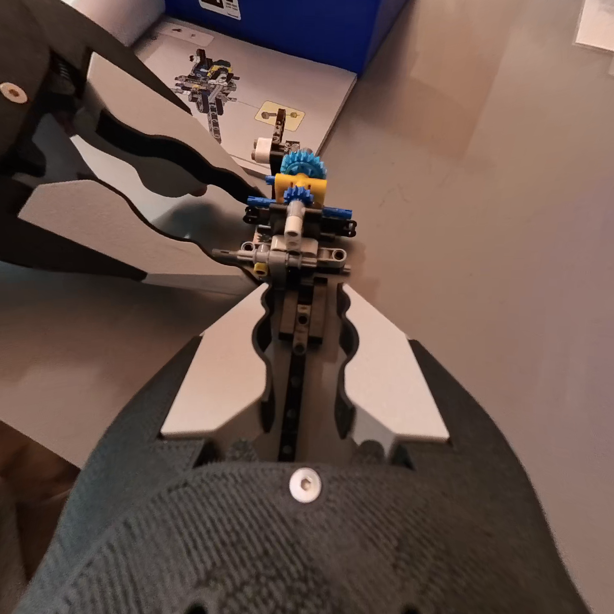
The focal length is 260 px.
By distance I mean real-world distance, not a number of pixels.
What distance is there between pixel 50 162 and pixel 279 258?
10.1 cm

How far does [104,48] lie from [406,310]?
18.9cm

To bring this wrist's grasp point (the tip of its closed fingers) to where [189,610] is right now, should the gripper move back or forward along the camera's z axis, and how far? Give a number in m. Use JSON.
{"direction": "back", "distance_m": 0.116}

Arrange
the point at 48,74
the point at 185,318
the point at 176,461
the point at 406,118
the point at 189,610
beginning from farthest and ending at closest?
the point at 406,118
the point at 185,318
the point at 48,74
the point at 176,461
the point at 189,610

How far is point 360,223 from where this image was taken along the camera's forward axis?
0.179 m

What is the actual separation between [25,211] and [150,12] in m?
0.256

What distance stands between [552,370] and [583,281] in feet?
0.220

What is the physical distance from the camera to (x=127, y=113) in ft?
0.361

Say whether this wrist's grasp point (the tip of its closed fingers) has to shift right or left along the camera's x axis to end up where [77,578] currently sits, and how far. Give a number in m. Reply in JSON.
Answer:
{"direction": "left", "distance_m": 0.035}

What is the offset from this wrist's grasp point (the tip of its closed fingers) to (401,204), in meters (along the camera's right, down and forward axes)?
(0.068, -0.059, 0.032)

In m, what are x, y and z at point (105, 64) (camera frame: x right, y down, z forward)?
(-0.083, -0.099, 0.105)

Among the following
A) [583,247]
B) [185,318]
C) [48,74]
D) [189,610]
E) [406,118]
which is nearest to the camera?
[189,610]

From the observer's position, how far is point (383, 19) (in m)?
0.201

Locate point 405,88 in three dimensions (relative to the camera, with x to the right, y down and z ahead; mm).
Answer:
(84, -187, 220)

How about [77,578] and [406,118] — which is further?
[406,118]

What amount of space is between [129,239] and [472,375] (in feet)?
0.615

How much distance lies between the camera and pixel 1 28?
0.273ft

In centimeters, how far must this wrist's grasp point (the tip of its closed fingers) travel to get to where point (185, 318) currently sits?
7.6

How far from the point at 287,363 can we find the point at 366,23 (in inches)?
9.66

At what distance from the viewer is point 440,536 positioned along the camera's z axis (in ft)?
0.143

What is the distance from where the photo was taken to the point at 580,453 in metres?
0.138

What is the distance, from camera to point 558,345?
0.156 metres

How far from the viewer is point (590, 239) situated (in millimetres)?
178

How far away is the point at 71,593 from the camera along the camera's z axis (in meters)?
0.038

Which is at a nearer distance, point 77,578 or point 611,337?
point 77,578

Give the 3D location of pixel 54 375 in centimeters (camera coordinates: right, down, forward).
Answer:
(-14.1, 3.8, 14.4)

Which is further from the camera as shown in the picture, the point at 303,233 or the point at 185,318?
the point at 185,318
